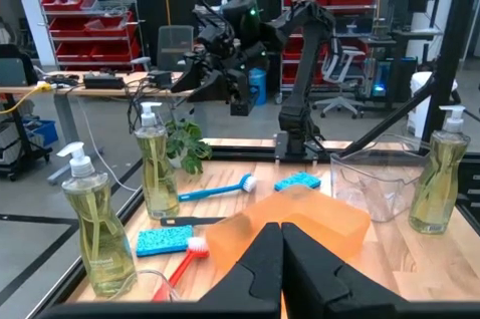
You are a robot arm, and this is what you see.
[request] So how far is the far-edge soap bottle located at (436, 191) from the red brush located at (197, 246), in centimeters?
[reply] Somewhere around 46.3 cm.
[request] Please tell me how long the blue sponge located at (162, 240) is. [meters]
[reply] 0.097 m end to end.
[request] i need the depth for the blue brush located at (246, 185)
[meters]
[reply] It's 0.787 m away.
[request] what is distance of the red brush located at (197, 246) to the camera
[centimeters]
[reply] It's roughly 57.6 cm from the lens.
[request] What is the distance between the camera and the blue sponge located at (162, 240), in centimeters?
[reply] Looks like 61.9 cm.
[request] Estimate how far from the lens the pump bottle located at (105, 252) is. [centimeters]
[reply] Estimated at 48.4 cm.
